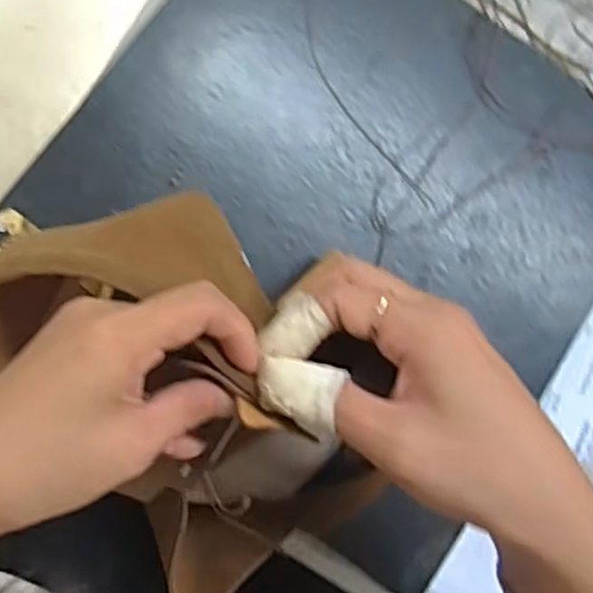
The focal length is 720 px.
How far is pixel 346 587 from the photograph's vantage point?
0.45 m

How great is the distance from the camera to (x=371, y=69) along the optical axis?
429mm

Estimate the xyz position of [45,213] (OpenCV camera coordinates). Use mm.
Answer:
(-140, -46, 383)

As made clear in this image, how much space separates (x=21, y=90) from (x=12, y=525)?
0.26 metres

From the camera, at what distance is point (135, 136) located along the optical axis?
1.298ft

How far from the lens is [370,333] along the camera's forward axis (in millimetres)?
290

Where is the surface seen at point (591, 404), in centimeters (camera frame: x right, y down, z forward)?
(16.7, 5.7, 48.3)

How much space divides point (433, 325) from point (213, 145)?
18.5cm

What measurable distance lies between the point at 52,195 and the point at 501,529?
264mm

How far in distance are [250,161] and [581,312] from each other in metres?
0.21

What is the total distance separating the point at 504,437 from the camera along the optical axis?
275mm

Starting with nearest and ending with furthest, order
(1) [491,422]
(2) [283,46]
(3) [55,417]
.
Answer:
(3) [55,417]
(1) [491,422]
(2) [283,46]

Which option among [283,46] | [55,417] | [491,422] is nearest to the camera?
[55,417]

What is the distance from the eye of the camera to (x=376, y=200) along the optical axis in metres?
0.43

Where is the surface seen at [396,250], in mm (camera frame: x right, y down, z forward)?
(54, -29, 434)

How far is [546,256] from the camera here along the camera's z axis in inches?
17.90

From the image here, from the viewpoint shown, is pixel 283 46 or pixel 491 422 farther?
pixel 283 46

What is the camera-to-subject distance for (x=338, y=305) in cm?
29.3

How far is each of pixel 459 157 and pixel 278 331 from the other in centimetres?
20.3

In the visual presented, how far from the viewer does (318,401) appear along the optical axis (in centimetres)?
28.5

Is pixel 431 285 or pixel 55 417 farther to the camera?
pixel 431 285

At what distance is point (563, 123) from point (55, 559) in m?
0.39
